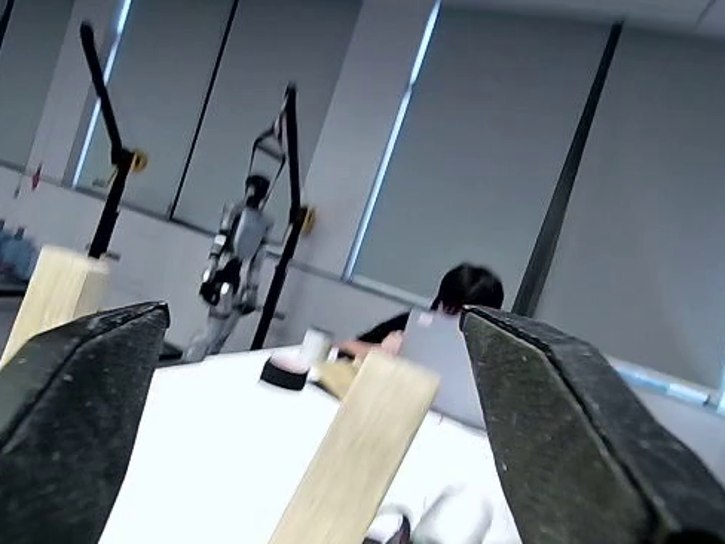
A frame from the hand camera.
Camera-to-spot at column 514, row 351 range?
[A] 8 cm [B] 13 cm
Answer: A
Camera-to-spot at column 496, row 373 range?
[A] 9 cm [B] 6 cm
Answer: A
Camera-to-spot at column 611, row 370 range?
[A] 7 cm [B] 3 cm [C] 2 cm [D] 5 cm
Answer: A
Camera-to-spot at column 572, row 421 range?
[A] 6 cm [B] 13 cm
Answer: A
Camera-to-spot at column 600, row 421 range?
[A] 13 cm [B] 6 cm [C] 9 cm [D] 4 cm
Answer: B
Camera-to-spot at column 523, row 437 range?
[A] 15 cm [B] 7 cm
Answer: B
